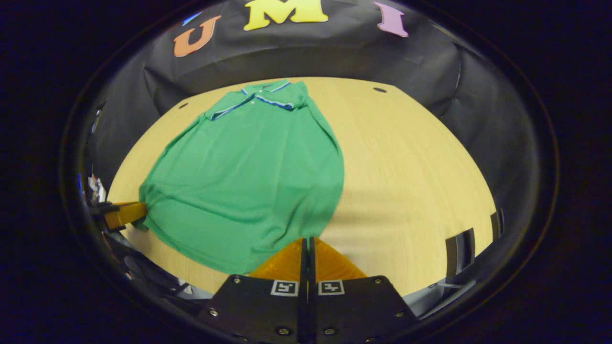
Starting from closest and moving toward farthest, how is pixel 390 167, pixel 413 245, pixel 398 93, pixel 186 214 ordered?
pixel 413 245 < pixel 186 214 < pixel 390 167 < pixel 398 93

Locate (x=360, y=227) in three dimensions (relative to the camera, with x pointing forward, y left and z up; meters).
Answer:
(0.158, -0.061, -0.066)

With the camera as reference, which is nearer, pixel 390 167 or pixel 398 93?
pixel 390 167

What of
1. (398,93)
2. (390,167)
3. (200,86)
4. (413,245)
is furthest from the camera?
(200,86)

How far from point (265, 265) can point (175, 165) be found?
0.277 meters

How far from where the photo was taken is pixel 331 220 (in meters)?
0.165

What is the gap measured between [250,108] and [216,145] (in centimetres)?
15.6

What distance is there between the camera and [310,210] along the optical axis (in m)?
0.171

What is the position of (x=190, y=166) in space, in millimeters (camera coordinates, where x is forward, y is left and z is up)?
(215, 206, 18)

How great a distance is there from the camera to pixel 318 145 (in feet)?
0.786

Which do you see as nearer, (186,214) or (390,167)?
(186,214)

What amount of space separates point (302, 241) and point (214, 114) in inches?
15.24

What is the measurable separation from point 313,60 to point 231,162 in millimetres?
595

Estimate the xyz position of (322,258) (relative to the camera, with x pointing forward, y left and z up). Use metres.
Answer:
(0.103, -0.013, -0.073)

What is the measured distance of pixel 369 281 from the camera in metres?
0.062

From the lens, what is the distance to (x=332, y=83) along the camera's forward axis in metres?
0.468

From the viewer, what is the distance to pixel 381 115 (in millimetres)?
314

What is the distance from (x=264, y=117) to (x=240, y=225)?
0.255 metres

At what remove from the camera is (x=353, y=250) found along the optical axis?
141 millimetres

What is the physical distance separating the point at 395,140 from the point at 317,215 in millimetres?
220

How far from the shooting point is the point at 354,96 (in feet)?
1.251

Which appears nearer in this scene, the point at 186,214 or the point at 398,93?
the point at 186,214

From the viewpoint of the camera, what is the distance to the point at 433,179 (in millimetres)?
194
